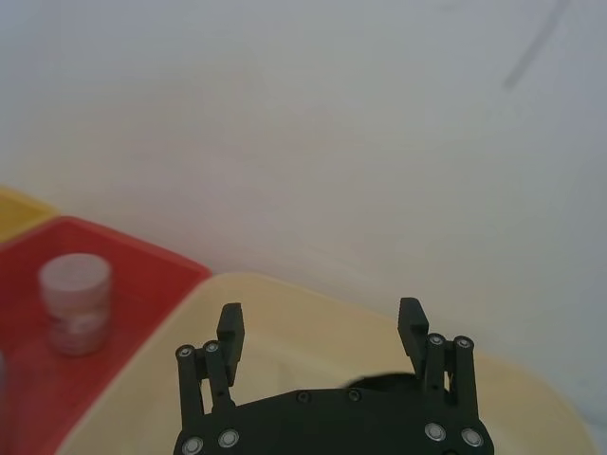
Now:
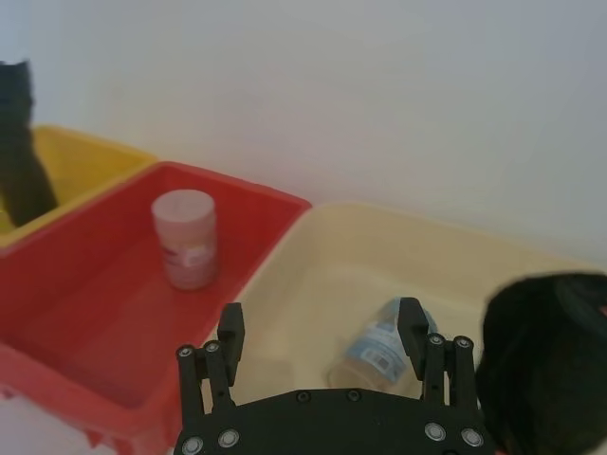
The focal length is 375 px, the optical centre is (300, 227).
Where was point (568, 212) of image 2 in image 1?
[429, 294]
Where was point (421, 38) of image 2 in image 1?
[313, 135]
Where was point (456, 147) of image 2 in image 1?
[341, 229]
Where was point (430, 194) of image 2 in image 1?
[318, 266]
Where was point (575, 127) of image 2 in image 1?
[433, 227]
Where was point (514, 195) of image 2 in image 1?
[388, 275]
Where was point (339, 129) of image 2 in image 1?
[239, 199]
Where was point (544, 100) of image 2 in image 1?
[410, 201]
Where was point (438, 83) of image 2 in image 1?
[327, 174]
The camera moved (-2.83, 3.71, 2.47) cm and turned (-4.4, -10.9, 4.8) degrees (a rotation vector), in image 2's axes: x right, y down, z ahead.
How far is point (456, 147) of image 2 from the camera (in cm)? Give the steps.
In image 1: (341, 229)
Lens distortion: small
With the camera's turn undone = (341, 229) rotated by (4.4, 10.9, -4.8) degrees = (415, 193)
Parallax in y = 193 − 147 = 46 px
Pixels from centre = 193 − 227 = -34 px
Depth = (focal length × move down − pixels from centre × move ahead) ÷ parallax = (375 × 3.71 − (-34) × 2.47) ÷ 46 = (1391.25 − (-83.98)) ÷ 46 = 1475.23 ÷ 46 = 32.1 cm
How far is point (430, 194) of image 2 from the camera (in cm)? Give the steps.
In image 1: (318, 266)
Lens distortion: small
With the camera's turn undone = (318, 266) rotated by (4.4, 10.9, -4.8) degrees = (393, 233)
Parallax in y = 233 − 194 = 39 px
Pixels from centre = 233 − 227 = 6 px
Depth = (focal length × move down − pixels from centre × move ahead) ÷ parallax = (375 × 3.71 − 6 × 2.47) ÷ 39 = (1391.25 − 14.82) ÷ 39 = 1376.43 ÷ 39 = 35.3 cm
